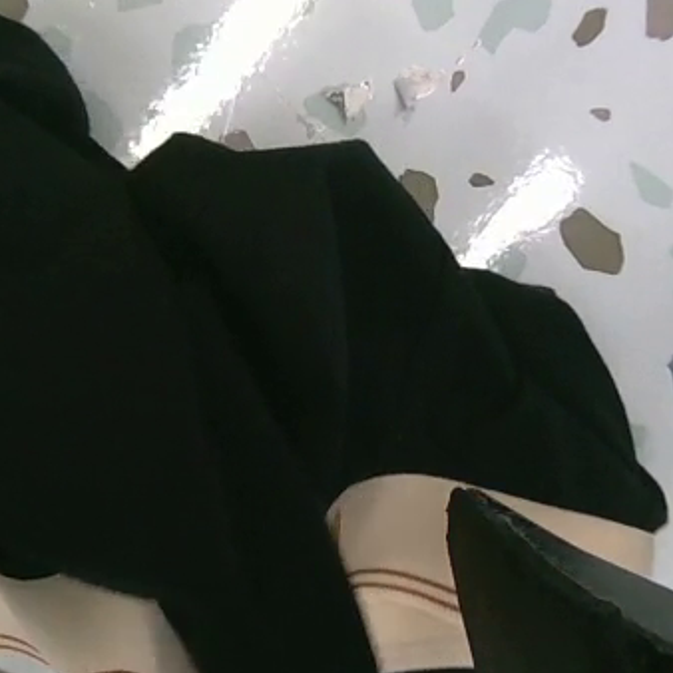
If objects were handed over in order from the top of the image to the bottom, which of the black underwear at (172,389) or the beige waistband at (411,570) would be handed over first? the black underwear
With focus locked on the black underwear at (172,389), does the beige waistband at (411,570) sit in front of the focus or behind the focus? behind the focus
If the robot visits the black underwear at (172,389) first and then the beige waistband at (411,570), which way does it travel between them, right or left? right
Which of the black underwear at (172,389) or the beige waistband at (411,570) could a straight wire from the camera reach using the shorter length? the black underwear
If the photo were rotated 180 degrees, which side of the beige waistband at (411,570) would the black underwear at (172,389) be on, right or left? right
